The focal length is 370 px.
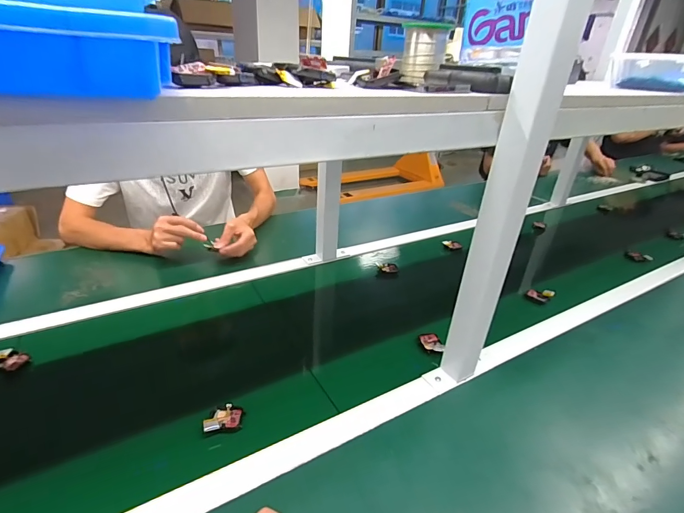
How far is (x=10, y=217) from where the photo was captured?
1856 mm

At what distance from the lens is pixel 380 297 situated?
925 mm

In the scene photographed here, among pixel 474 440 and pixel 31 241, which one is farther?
pixel 31 241

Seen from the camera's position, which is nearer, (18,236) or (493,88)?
(493,88)

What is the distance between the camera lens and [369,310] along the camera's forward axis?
0.947 metres

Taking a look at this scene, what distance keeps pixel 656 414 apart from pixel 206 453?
636 mm

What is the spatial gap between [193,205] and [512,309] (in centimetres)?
86.3

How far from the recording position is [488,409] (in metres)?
0.537

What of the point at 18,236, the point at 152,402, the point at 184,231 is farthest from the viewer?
the point at 18,236

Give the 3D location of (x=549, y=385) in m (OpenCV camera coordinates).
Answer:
(0.329, 0.205, 0.596)

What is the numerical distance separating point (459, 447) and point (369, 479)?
5.30 inches

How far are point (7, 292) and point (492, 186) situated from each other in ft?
3.059

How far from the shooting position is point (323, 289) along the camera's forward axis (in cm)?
94.7

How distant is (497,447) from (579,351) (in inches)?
11.55

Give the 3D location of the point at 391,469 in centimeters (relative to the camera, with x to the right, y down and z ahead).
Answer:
(6.0, 25.7, 44.8)

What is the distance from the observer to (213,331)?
128.9cm

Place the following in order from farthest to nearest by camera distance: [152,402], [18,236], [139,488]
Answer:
[18,236] > [152,402] > [139,488]

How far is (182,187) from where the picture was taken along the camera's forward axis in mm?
1008

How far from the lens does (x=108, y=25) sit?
195mm

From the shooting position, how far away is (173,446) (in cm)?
48.5

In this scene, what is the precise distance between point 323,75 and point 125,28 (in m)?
0.201

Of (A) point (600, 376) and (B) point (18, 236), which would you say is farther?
(B) point (18, 236)

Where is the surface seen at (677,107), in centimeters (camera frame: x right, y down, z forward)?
(77.7, -34.3, 88.9)
